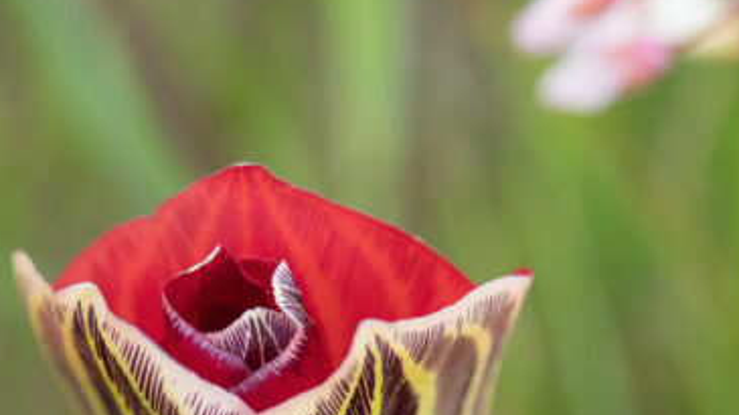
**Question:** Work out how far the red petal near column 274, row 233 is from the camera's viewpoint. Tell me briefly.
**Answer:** I'd say 0.161 m.

